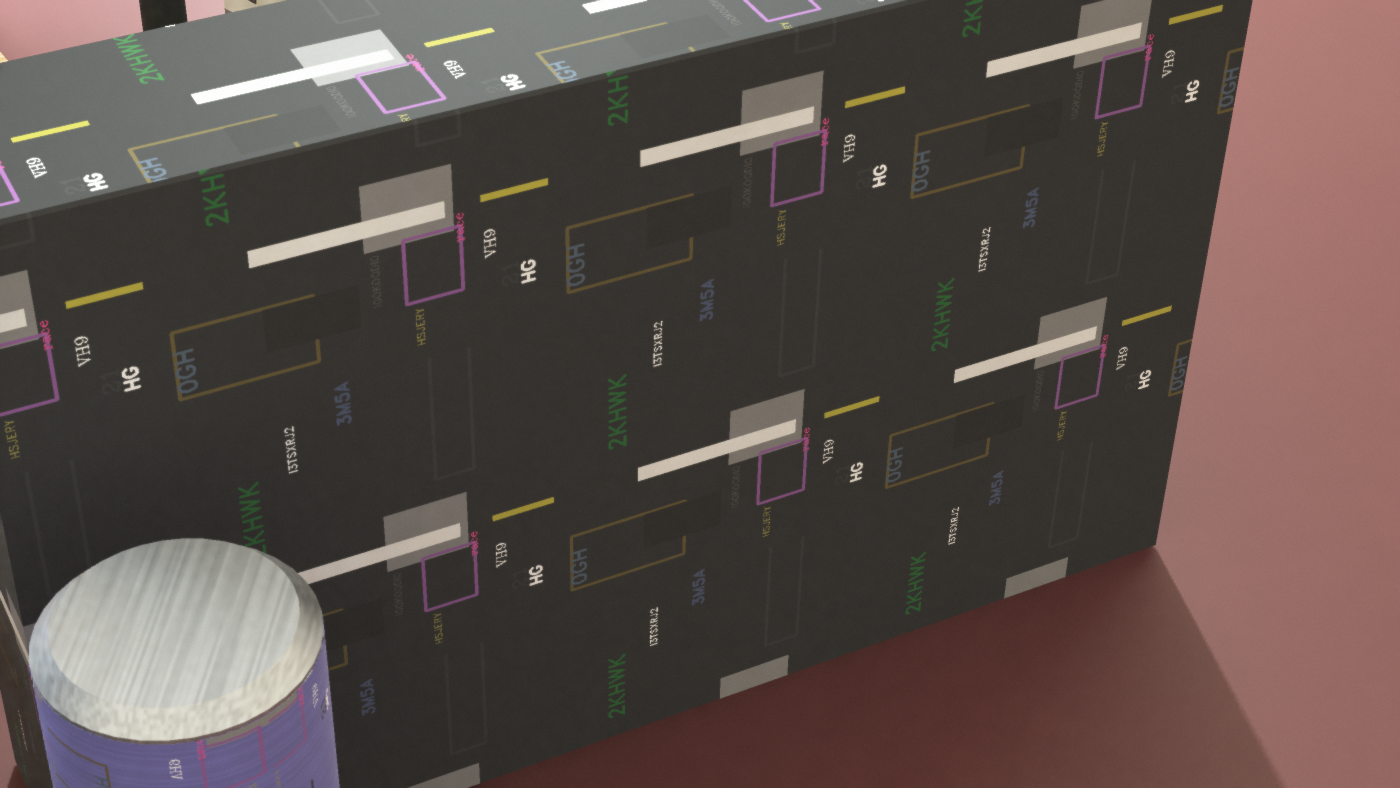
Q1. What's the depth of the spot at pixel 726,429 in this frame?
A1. 57.3 cm

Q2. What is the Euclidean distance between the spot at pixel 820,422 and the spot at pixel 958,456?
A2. 4.8 cm

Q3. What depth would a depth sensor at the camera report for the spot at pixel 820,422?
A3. 58.7 cm

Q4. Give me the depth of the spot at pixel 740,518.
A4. 59.2 cm

